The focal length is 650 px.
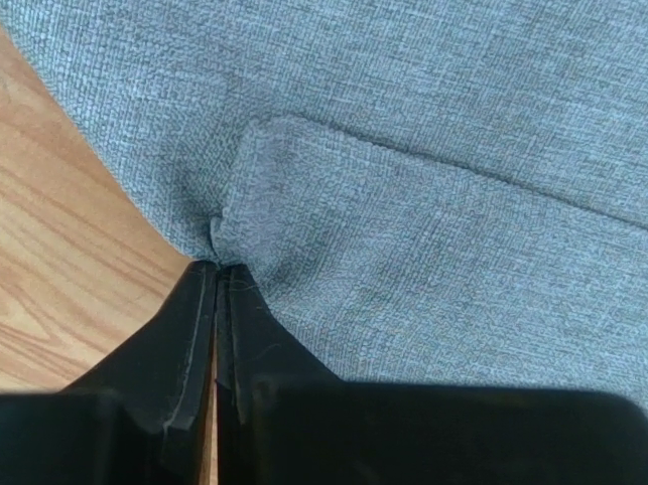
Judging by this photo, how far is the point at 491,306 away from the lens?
0.537 ft

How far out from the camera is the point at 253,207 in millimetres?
141

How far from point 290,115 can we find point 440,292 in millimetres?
56

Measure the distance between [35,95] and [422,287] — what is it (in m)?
0.10

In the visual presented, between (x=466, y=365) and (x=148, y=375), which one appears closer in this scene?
(x=148, y=375)

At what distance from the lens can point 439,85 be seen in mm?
139

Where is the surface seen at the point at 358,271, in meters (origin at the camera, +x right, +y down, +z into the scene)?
(0.007, 0.006, 0.153)

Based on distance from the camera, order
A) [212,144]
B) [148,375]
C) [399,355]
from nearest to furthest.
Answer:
[148,375] → [212,144] → [399,355]

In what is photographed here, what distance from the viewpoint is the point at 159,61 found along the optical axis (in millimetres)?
124

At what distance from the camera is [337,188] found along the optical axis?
0.470ft

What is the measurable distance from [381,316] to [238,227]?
0.04 meters

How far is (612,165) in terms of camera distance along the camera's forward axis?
0.508 ft

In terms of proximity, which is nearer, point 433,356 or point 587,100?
point 587,100

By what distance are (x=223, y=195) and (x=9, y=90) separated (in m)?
0.05

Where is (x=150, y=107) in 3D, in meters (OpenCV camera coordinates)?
(-0.035, -0.027, 0.127)

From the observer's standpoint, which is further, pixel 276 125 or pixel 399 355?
pixel 399 355

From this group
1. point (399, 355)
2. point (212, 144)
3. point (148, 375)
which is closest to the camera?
point (148, 375)

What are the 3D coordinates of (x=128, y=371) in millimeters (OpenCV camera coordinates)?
(-26, 17, 83)

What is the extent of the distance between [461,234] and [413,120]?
0.03 meters

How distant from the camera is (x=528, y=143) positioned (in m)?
0.15

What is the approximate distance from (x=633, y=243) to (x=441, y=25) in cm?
7.1

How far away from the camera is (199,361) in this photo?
0.298 ft

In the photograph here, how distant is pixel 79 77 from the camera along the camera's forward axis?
120mm
